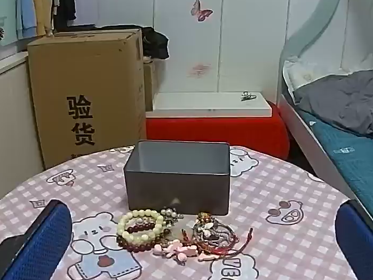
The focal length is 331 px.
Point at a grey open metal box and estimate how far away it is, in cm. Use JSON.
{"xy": [177, 176], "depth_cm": 42.9}
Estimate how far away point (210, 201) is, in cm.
44.2
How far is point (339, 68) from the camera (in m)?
1.978
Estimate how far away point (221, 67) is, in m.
1.981
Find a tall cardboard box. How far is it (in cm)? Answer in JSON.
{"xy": [86, 99], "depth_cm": 127.0}
